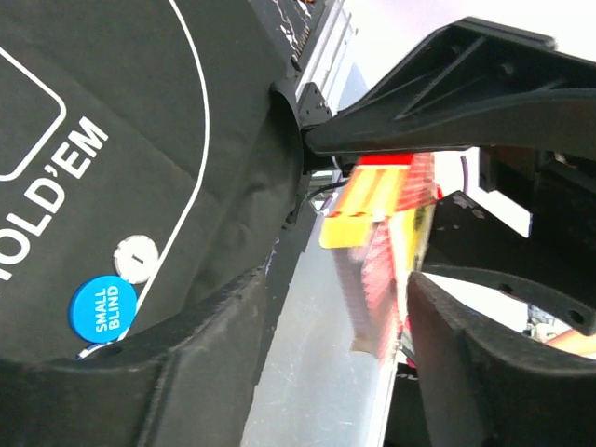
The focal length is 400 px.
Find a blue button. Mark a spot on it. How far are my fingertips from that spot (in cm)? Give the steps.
Where the fingertips would meet: pixel (333, 275), depth ≈ 14.9 cm
Blue button: pixel (104, 298), depth ≈ 30.2 cm
Ahead = object depth - fingertip depth = 30.2 - 14.9 = 15.3 cm
Right of the fingertips ≈ -17.5 cm
Down from the fingertips ≈ 3.6 cm
Total distance = √(ahead² + right² + down²) = √(15.3² + (-17.5)² + 3.6²) = 23.5 cm
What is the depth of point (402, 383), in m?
1.040
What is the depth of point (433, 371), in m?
0.105
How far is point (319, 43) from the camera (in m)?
0.599
